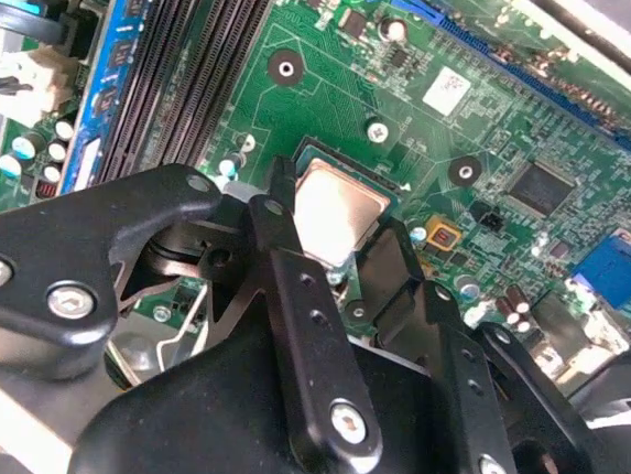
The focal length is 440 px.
Does the camera see the green motherboard at column 468, row 110 at a greater distance than the spot at pixel column 147, row 348? (yes/no)
No.

Does the camera see the spot at pixel column 596, row 8 at a greater distance than the spot at pixel column 242, row 31? (yes/no)
No.

Does the camera see the spot at pixel column 416, row 67 at a greater distance than the spot at pixel column 539, row 68? (yes/no)
Yes.

Does the camera see the spot at pixel column 554, row 251 at a greater distance than the spot at pixel column 419, row 283? (yes/no)
Yes.

Kindly provide the distance between the green motherboard at column 468, row 110 and the spot at pixel column 416, row 67.
It's about 1.0 inches.

